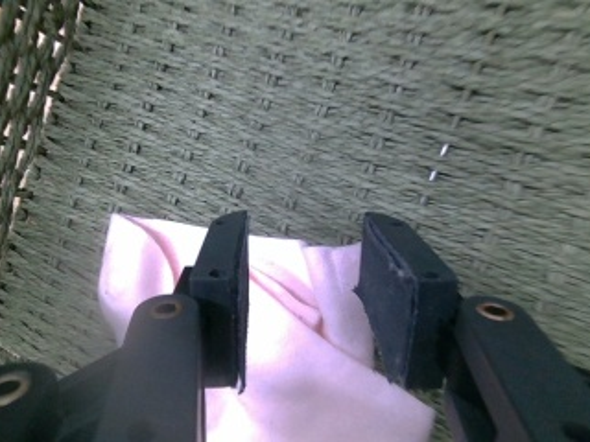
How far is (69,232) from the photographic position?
19.5 cm

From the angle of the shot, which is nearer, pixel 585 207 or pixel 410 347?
pixel 410 347

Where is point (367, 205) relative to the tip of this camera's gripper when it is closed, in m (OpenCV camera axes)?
(0.027, -0.012, 0.047)

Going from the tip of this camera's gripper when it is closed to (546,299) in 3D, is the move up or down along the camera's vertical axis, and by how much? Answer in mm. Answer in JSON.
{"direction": "down", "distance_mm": 21}

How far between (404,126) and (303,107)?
41 millimetres

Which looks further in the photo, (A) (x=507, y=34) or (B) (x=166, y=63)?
(B) (x=166, y=63)

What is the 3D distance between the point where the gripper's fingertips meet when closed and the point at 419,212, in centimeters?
6.2

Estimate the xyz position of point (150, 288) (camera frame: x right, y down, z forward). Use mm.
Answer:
(-60, 28, 162)

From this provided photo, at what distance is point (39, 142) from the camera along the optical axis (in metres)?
0.197

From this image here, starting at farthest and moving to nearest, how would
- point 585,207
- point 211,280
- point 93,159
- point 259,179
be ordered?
point 93,159 → point 259,179 → point 585,207 → point 211,280

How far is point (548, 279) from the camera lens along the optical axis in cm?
14.3

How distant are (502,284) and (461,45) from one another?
89mm

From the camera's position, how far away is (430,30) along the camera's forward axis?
0.504ft

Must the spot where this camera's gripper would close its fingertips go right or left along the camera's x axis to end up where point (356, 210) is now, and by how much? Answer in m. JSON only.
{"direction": "right", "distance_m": 0.022}

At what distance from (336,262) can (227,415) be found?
0.073 m

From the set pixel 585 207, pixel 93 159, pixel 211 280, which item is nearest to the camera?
pixel 211 280

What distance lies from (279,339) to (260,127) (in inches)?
3.44

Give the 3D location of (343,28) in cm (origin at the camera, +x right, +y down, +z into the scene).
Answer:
(2.0, -7.8, 16.2)

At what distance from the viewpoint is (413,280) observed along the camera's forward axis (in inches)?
2.93

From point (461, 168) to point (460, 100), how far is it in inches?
0.99

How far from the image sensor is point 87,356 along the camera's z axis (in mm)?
190

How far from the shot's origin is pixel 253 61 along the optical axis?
0.565ft

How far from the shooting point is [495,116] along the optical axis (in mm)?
148

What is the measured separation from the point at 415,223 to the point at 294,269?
1.95 inches

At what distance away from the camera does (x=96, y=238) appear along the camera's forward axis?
19.1cm

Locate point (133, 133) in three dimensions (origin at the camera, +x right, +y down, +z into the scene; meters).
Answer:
(-0.077, -0.042, 0.187)

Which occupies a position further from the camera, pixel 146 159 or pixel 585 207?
pixel 146 159
